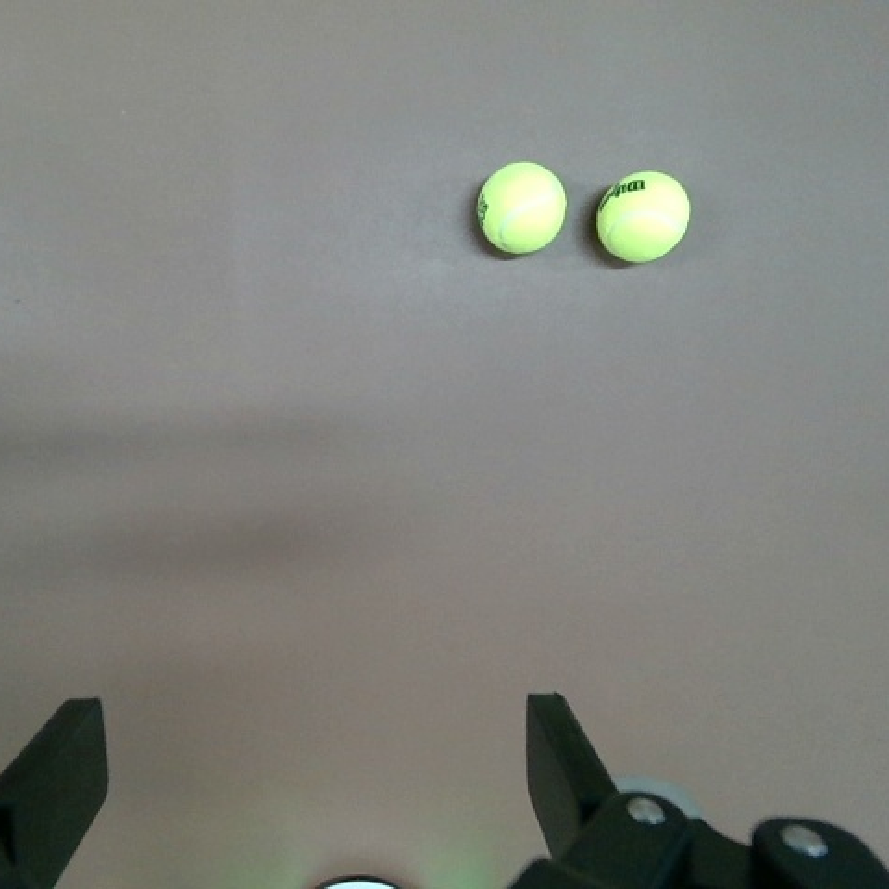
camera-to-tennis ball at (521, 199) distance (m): 0.530
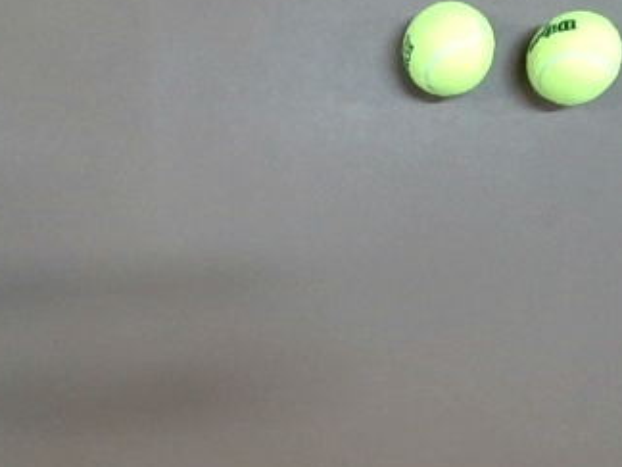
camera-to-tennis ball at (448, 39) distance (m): 0.530
